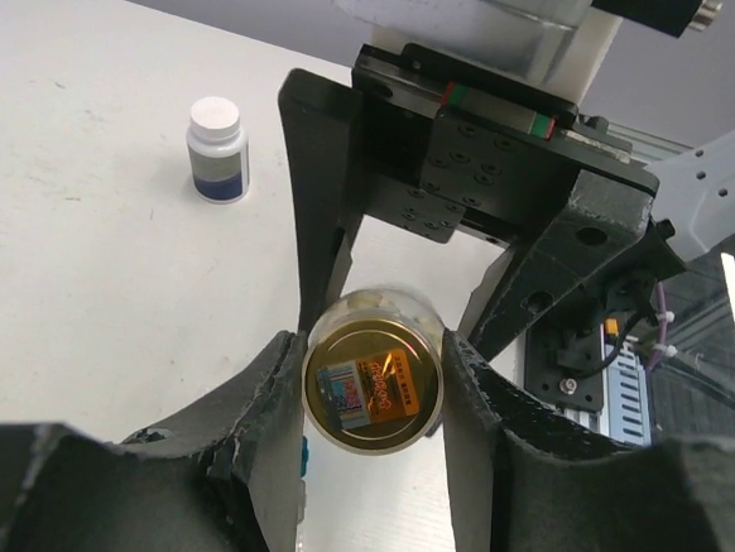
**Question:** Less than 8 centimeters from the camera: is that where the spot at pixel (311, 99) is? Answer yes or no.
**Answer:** No

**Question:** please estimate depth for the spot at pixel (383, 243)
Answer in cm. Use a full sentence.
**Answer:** The spot at pixel (383, 243) appears at a camera distance of 47.2 centimeters.

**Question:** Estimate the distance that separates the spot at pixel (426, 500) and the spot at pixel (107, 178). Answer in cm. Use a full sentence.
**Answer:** Measured point to point, the spot at pixel (426, 500) and the spot at pixel (107, 178) are 46.5 centimeters apart.

